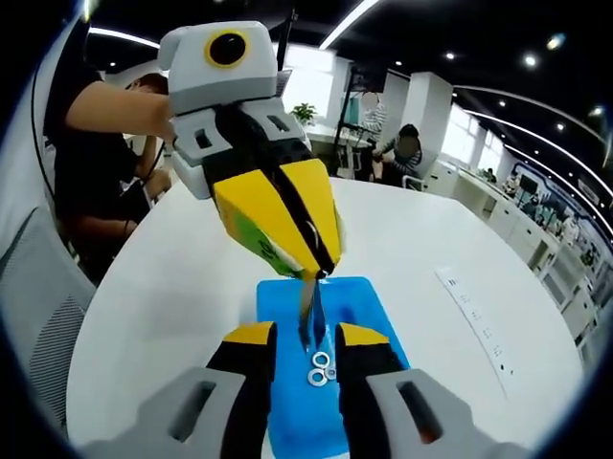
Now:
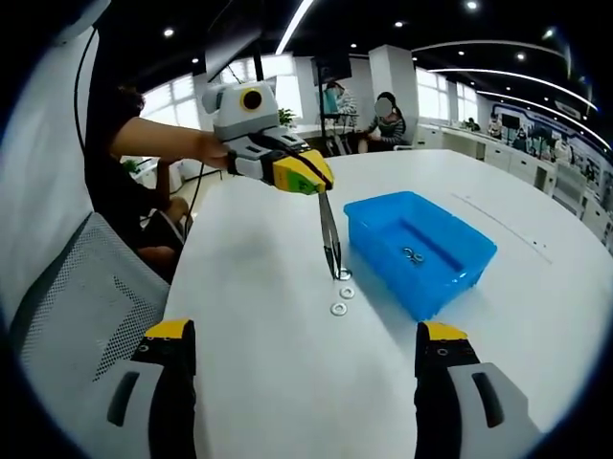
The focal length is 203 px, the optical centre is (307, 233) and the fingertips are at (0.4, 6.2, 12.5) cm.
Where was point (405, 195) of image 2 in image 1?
[360, 282]
